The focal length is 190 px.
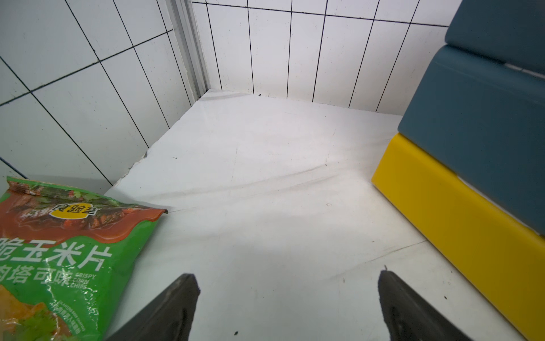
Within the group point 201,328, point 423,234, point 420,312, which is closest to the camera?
point 420,312

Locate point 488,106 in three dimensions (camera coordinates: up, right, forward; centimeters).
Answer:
(4.4, 14.9, 13.7)

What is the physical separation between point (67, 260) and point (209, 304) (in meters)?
0.107

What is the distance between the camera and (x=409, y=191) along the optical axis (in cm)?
20.5

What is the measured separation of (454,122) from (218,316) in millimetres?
242

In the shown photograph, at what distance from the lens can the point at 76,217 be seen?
0.160 metres

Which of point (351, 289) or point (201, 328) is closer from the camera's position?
point (201, 328)

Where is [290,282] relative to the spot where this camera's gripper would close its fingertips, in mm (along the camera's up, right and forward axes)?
(-42, 10, 74)

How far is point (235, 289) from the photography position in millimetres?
164

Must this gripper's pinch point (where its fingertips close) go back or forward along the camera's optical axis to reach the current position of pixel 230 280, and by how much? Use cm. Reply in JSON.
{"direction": "forward", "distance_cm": 7.4}

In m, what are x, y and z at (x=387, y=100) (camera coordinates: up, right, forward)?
(0.131, 0.214, 0.379)

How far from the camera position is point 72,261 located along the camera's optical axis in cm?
13.9

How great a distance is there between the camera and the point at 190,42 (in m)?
0.382

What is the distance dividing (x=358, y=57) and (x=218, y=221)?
1.146ft

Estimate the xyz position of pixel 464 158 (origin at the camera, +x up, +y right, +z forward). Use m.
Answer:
(0.009, 0.153, 0.157)

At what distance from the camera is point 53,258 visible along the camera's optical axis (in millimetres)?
138

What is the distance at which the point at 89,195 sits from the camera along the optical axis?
0.189 m

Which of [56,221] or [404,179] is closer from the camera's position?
[56,221]

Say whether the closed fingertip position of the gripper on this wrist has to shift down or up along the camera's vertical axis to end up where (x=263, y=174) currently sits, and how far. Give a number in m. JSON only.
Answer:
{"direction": "up", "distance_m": 0.046}

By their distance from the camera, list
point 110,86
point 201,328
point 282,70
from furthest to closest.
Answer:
point 282,70 → point 110,86 → point 201,328

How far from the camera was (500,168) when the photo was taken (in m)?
0.139

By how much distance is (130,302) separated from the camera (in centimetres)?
15.6

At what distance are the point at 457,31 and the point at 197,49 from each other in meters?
0.412

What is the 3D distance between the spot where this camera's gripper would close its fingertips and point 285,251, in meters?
0.095

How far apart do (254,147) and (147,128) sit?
0.643ft

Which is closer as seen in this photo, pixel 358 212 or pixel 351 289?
pixel 351 289

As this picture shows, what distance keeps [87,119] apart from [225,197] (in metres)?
0.207
